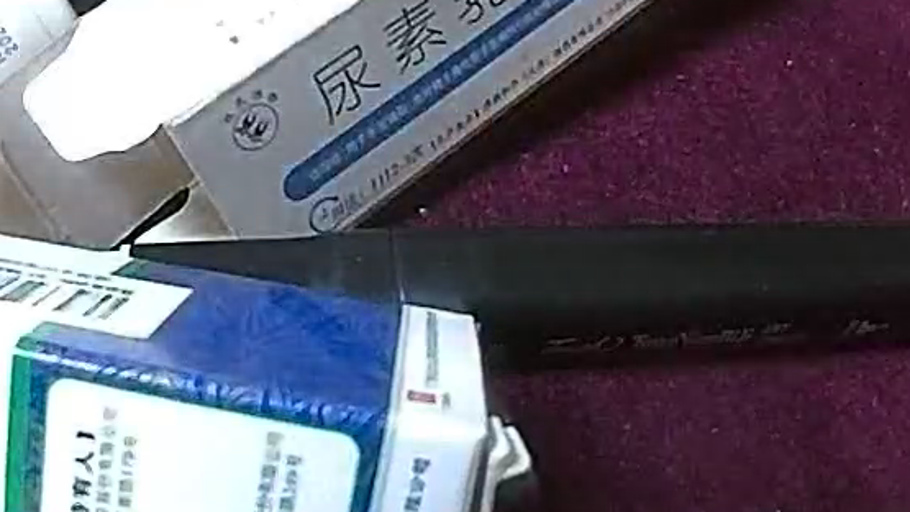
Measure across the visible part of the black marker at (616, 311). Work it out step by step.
True size: about 1.8 cm
Edges: (615, 226), (618, 359)
Size in the image = sqrt((618 - 615)^2 + (359 - 226)^2) = 133 px
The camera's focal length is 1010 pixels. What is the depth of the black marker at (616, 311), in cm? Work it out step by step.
Depth = focal length * true size / size in the image = 1010 * 1.8 / 133 = 13.7 cm
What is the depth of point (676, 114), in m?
0.152
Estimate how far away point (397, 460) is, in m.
0.074
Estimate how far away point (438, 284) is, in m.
0.127
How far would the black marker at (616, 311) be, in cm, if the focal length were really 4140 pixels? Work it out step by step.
Depth = focal length * true size / size in the image = 4140 * 1.8 / 133 = 56.0 cm
